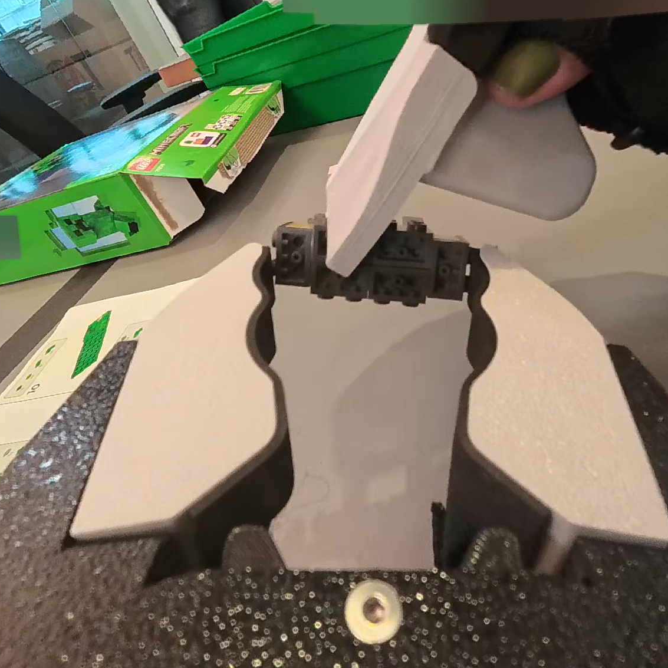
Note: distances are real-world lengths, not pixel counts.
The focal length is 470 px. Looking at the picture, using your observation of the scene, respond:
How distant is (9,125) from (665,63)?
1132mm

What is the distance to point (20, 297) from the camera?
48.6 cm

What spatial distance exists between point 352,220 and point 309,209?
29.3 cm

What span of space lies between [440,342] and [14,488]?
0.609 ft

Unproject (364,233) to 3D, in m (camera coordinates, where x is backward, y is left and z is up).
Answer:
(-0.111, -0.008, 0.025)

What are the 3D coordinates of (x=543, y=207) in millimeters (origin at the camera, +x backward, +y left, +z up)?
(-112, -53, 32)

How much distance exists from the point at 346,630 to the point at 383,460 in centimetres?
14.7

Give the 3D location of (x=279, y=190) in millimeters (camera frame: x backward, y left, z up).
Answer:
(-449, 51, 141)

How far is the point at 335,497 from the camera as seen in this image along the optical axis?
19.5 cm

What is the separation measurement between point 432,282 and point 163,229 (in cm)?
36.3

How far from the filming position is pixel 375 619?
58 mm

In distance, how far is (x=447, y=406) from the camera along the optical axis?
20.3 centimetres

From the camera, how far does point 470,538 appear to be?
6.05 inches

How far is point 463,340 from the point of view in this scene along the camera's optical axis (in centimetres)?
22.4

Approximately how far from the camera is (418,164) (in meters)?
0.101

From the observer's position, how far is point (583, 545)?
0.062 meters

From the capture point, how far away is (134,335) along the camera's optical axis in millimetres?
345
